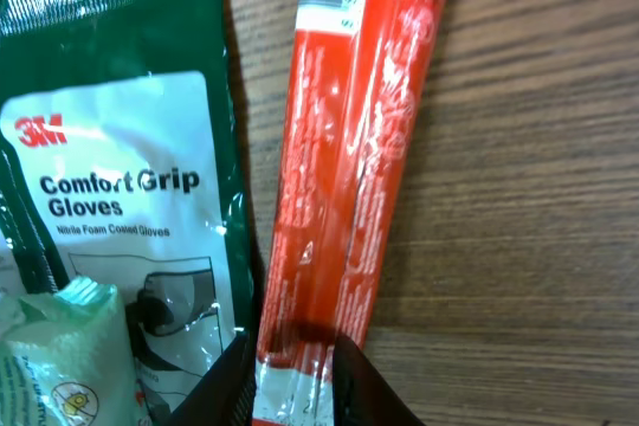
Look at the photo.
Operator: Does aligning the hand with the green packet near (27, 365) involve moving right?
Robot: no
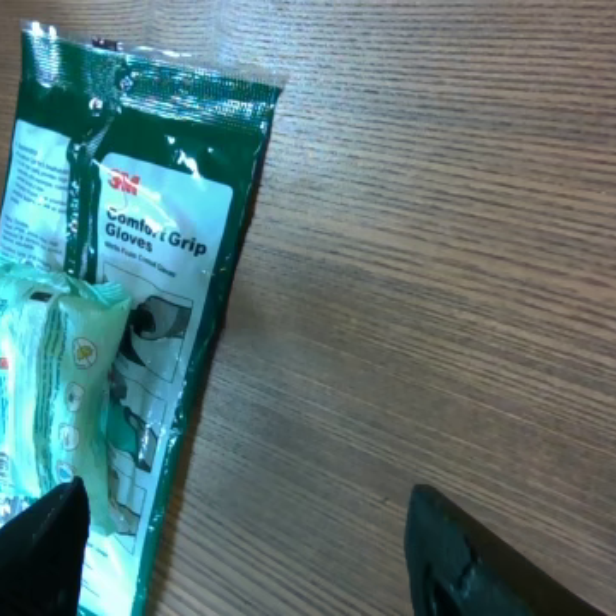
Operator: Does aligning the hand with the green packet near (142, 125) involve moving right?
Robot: no
